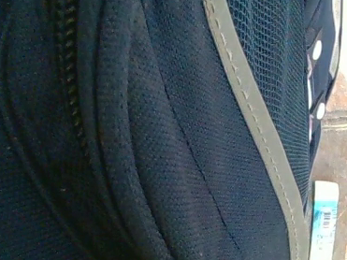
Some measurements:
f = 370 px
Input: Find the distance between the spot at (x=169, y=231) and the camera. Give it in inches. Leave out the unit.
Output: 2.4
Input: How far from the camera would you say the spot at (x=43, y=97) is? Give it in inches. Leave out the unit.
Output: 2.6
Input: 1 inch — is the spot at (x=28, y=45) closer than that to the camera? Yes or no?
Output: No
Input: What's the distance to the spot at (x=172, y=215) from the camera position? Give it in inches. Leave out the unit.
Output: 2.4
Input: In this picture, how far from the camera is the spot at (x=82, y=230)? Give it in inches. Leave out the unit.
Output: 2.8
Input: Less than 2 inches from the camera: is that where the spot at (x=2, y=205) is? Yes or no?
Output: No
